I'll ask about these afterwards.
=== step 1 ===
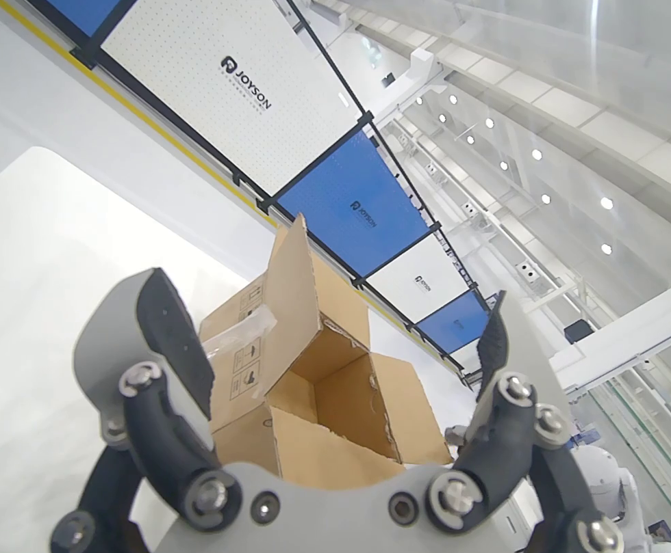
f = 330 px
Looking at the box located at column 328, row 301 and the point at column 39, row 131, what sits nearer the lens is the box located at column 328, row 301.
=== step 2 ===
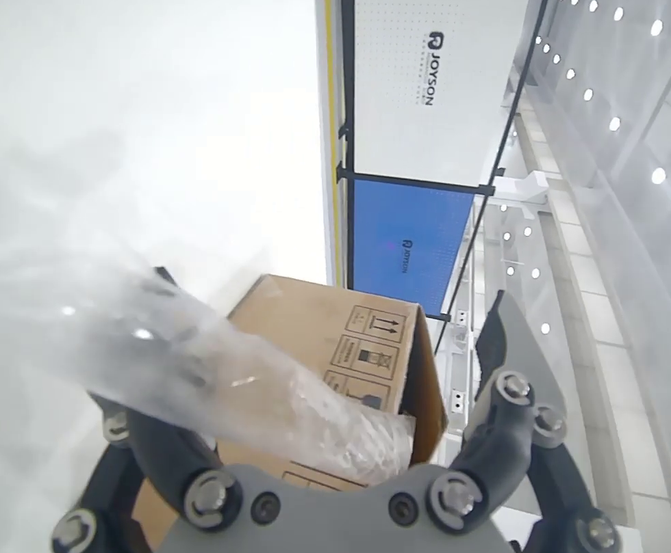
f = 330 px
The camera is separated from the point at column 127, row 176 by 0.17 meters.
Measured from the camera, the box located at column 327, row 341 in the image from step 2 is 0.27 meters away.
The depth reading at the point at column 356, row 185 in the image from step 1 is 2.88 meters.
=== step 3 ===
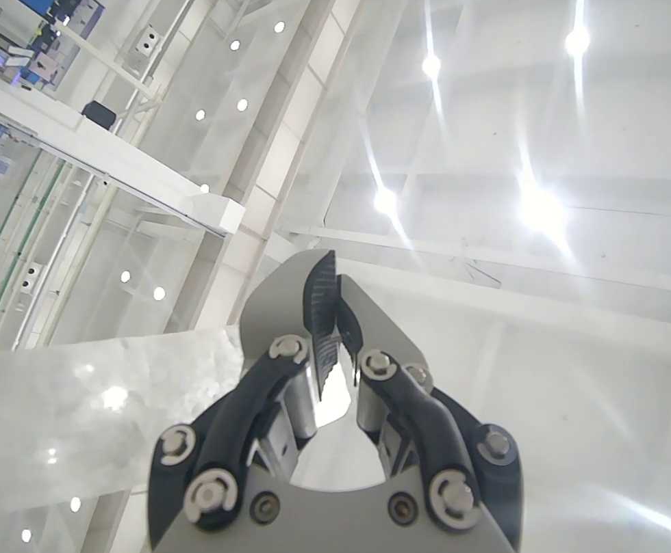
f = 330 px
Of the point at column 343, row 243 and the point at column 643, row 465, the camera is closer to the point at column 643, row 465.
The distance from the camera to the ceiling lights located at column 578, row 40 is 6.10 meters.
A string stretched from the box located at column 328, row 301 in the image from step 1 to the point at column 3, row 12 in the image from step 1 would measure 2.15 meters.
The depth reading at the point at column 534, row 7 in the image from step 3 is 6.86 meters.
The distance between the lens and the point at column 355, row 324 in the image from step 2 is 0.29 meters.
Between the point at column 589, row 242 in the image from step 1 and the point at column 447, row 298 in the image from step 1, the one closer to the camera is the point at column 447, row 298 in the image from step 1.
